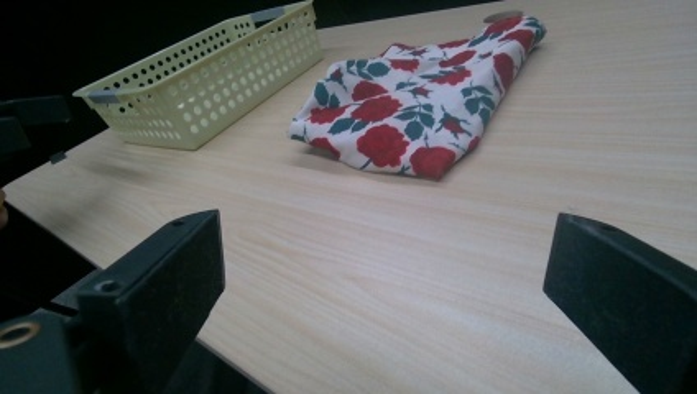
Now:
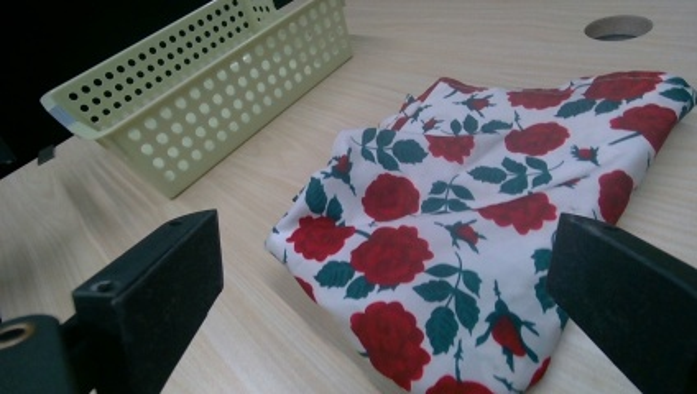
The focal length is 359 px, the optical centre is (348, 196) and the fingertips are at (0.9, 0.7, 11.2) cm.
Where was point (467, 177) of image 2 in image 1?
[417, 78]
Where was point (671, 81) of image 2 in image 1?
[528, 18]
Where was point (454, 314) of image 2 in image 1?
[420, 122]
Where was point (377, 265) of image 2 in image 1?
[368, 114]
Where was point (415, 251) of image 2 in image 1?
[391, 104]
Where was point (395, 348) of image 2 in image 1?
[387, 145]
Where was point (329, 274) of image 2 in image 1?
[338, 126]
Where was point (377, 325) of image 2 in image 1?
[374, 138]
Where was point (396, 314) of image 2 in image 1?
[385, 129]
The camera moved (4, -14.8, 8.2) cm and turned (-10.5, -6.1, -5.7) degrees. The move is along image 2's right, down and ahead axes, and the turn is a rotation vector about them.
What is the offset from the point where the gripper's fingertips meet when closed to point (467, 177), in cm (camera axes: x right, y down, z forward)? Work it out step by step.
Match in image 1: (417, 78)
Lens distortion: small
Corrected for the turn = (417, 78) rotated by (10.5, 6.1, 5.7) degrees = (482, 5)
Disparity in y = 5 - 177 = -172 px
Pixels from centre = 5 - 196 = -191 px
Depth = (focal length * move down - pixels from centre * move ahead) / disparity = (359 * (-14.8) - (-191) * 8.2) / (-172) = (-5313.2 - (-1566.2)) / (-172) = -3747 / (-172) = 21.8 cm
Right of the camera = (x - centre x) * depth / focal length = (467 - 348) * 21.8 / 359 = 7.2 cm
Down from the camera = (y - centre y) * depth / focal length = (177 - 196) * 21.8 / 359 = -1.2 cm
Offset = (right, down, depth) - fingertips = (7.2, -1.2, 21.8) - (0.9, 0.7, 11.2) = (6.3, -1.9, 10.6) cm
Between the fingers? no
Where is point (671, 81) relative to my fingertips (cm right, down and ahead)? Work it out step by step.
Match in image 1: (528, 18)
Lens distortion: small
Corrected for the turn = (528, 18) rotated by (10.5, 6.1, 5.7) degrees = (629, -65)
Disparity in y = -65 - 81 = -146 px
Pixels from centre = -65 - 196 = -261 px
Depth = (focal length * move down - pixels from centre * move ahead) / disparity = (359 * (-14.8) - (-261) * 8.2) / (-146) = (-5313.2 - (-2140.2)) / (-146) = -3173 / (-146) = 21.7 cm
Right of the camera: about 19.8 cm
Down from the camera: about -7.1 cm
Offset = (right, down, depth) - fingertips = (19.8, -7.1, 21.7) - (0.9, 0.7, 11.2) = (18.9, -7.8, 10.5) cm
Between the fingers? no
